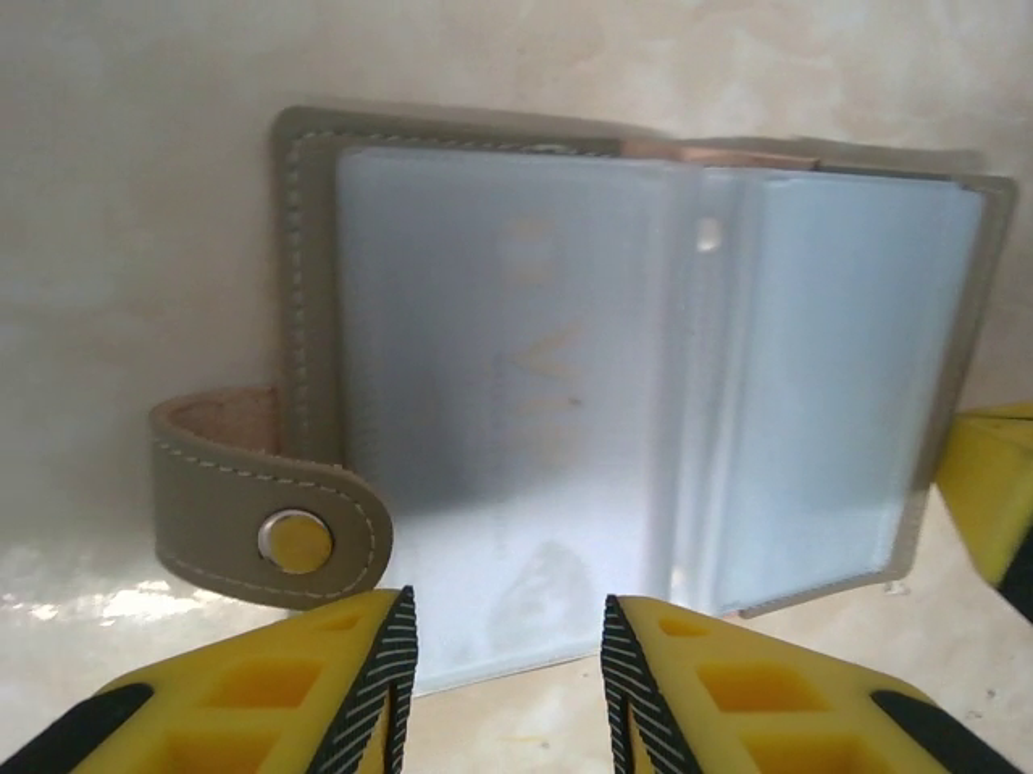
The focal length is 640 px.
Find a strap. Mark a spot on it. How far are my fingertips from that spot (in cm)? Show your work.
Where the fingertips would meet: pixel (511, 623), depth: about 9.4 cm
Strap: pixel (267, 500), depth: about 8.7 cm
Ahead = object depth - fingertip depth = 8.7 - 9.4 = -0.7 cm
Right of the fingertips: about -3.4 cm
Down from the fingertips: about -1.9 cm
Distance = sqrt(ahead^2 + right^2 + down^2) = sqrt((-0.7)^2 + (-3.4)^2 + (-1.9)^2) = 4.0 cm
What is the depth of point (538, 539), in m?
0.12
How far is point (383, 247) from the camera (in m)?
0.10
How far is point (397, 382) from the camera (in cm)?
10.6
